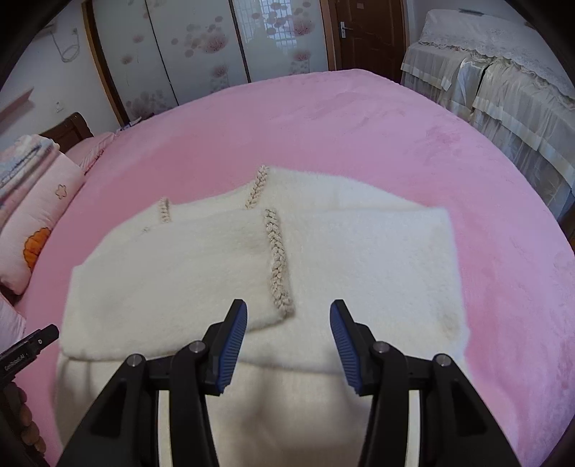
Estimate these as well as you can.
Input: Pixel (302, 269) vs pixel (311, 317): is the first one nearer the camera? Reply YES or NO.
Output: NO.
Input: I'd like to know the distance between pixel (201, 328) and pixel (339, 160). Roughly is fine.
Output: 31 centimetres.
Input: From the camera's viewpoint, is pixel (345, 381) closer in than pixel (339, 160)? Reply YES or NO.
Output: YES.
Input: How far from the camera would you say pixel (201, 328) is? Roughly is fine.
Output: 19 centimetres.
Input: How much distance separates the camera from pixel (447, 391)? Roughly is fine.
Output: 5 centimetres.
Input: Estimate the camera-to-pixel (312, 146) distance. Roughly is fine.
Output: 37 centimetres.
